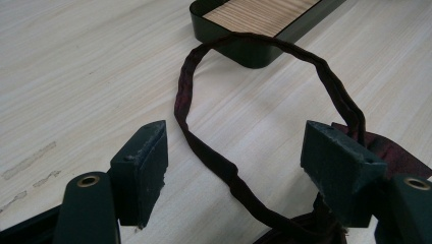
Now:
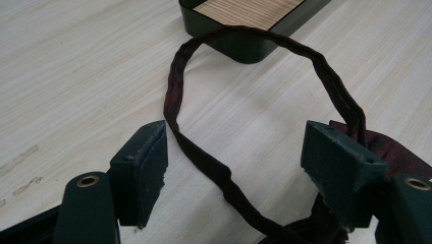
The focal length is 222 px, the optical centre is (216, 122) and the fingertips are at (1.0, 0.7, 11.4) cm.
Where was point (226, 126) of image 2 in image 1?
[233, 127]
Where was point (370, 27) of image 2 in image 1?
[372, 35]
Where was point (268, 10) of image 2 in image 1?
[274, 18]
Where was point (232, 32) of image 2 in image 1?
[240, 38]
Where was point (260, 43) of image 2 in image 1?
[266, 49]
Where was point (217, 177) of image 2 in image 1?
[224, 174]
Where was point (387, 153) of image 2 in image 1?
[386, 153]
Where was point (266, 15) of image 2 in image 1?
[272, 23]
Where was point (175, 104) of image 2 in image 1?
[185, 105]
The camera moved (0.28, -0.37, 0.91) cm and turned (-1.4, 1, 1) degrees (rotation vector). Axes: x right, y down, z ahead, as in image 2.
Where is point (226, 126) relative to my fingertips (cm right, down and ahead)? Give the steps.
Same point in image 1: (233, 127)
Lens distortion: small
With the camera's turn undone = (233, 127) rotated by (1.4, -1, -1) degrees = (229, 121)
Shift in y = 121 − 126 = -5 px, too small to triangulate
Estimated depth ≈ 16.5 cm
Right of the camera = (x − centre x) × depth / focal length = (226 − 216) × 16.5 / 222 = 0.7 cm
Down from the camera = (y − centre y) × depth / focal length = (126 − 122) × 16.5 / 222 = 0.3 cm
From the fingertips = (right, down, depth) − fingertips = (0.7, 0.3, 16.5) − (1.0, 0.7, 11.4) = (-0.3, -0.4, 5.1) cm
Between the fingers? no
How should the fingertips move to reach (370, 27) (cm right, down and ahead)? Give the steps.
Same point in image 1: (372, 35)
Lens distortion: small
With the camera's turn undone = (372, 35) rotated by (1.4, -1, -1) degrees = (366, 27)
Shift in x = 366 − 370 = -4 px, too small to triangulate
Estimated depth ≈ 22.1 cm
Right of the camera ≈ 15.5 cm
Down from the camera ≈ -9.5 cm
From the fingertips = (right, down, depth) − fingertips = (15.5, -9.5, 22.1) − (1.0, 0.7, 11.4) = (14.5, -10.2, 10.7) cm
Between the fingers? no
